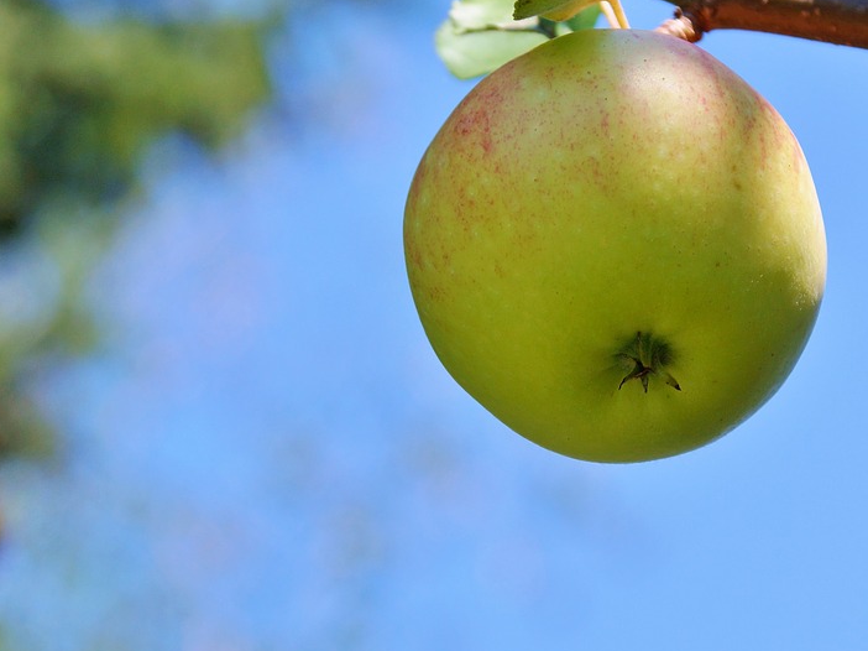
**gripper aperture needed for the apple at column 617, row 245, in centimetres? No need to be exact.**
Best guess: 7 cm.

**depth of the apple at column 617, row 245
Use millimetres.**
I'd say 298 mm.

